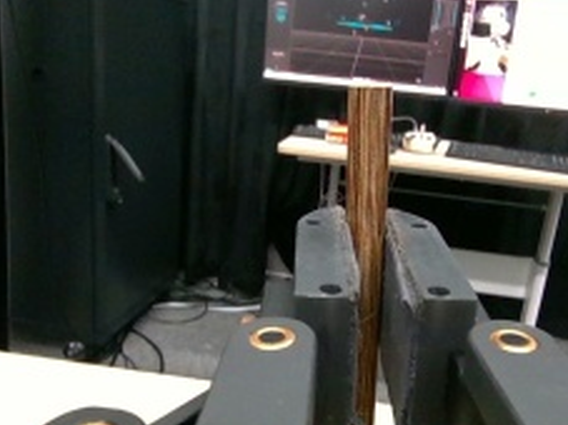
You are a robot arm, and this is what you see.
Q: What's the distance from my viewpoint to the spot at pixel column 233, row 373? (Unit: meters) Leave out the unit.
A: 0.06
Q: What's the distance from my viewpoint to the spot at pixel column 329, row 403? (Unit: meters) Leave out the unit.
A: 0.08
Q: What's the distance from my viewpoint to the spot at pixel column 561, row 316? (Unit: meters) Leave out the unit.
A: 2.03
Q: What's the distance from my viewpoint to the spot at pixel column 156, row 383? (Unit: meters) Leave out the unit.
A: 0.56
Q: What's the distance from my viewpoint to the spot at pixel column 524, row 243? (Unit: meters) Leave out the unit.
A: 1.95
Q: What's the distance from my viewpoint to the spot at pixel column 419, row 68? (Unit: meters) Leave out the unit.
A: 1.73
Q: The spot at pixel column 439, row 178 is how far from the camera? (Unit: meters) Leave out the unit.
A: 1.93
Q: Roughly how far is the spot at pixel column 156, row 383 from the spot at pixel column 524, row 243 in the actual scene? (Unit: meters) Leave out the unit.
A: 1.72
